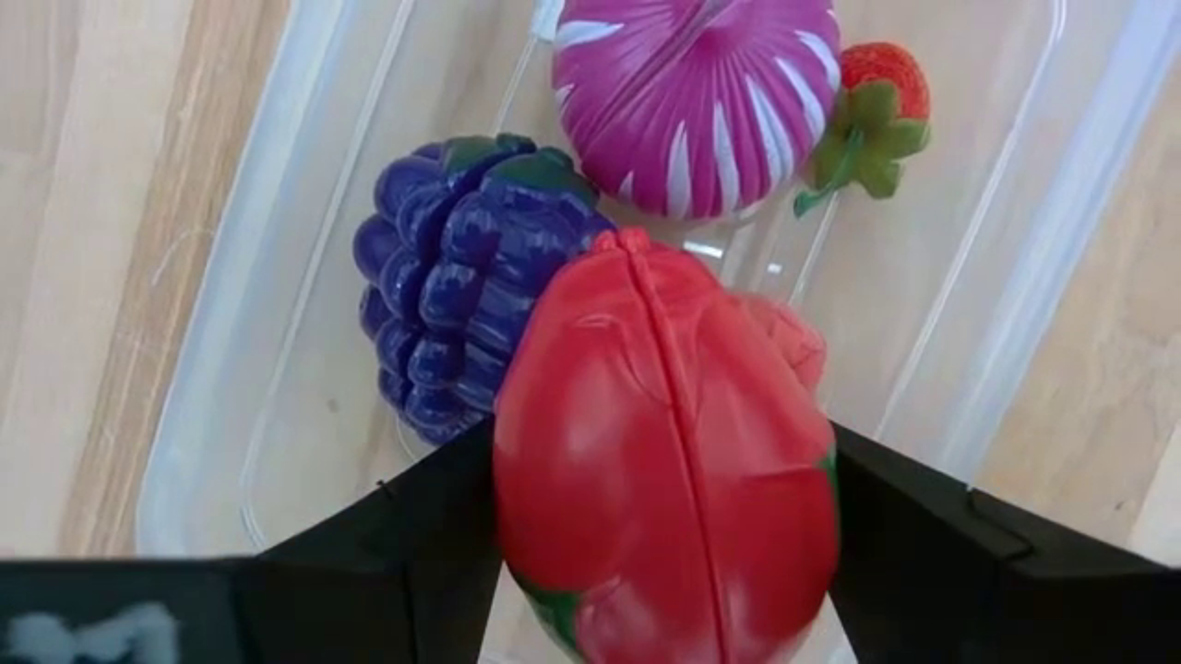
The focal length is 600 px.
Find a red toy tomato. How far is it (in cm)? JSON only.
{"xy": [661, 462], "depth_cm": 7.1}
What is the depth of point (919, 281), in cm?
14.5
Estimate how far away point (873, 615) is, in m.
0.078
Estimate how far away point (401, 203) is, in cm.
11.0
